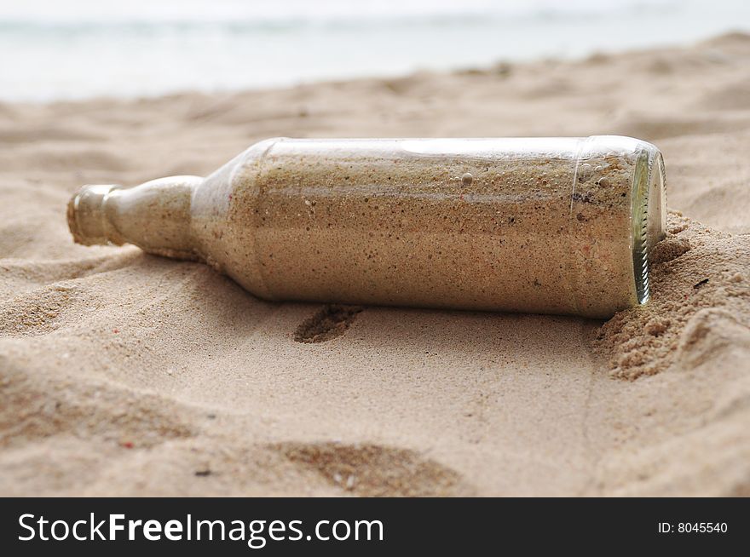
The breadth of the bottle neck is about 2.4 cm.
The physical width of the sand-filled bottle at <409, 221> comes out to 6.0 cm.
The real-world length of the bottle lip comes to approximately 2.6 cm.
